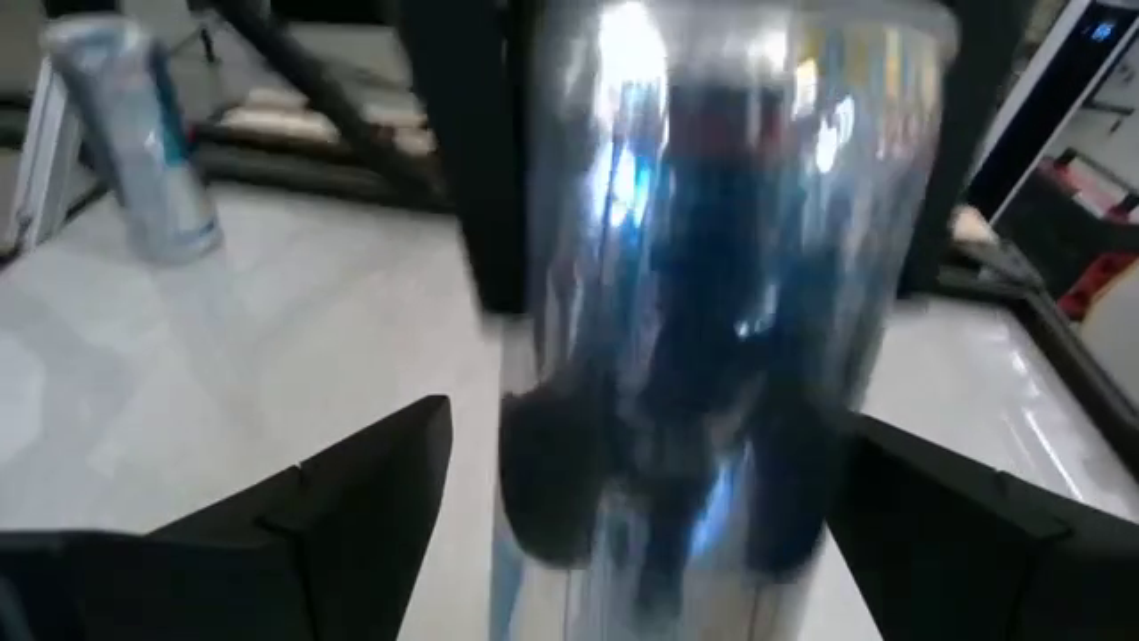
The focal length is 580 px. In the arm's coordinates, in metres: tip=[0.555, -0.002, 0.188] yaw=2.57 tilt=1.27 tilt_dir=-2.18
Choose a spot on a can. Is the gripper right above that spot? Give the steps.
Can: pixel (714, 267)
Spot straight below the gripper: below the picture
Error right in the picture ≈ -0.002 m
Error up in the picture ≈ -0.021 m, after correcting for the viewing angle (in raw pixels, the point is above the landing spot)
Picture right, in the arm's axes = (cos(yaw), sin(yaw)) = (cos(2.57), sin(2.57)) = (-0.841, 0.541)
Picture up, in the arm's axes = (-sin(yaw), cos(yaw)) = (-0.541, -0.841)
Move = error right × picture right + error up × picture up = -0.002 × (-0.841, 0.541) + (-0.021) × (-0.541, -0.841) = (0.013, 0.017) m
New position = tip + move = (0.555, -0.002) + (0.013, 0.017) = (0.568, 0.015) m
Length of the move = √(0.013² + 0.017²) = 0.021 m
Lined up (within 0.02 m)? 0.021 ≥ 0.02, so no
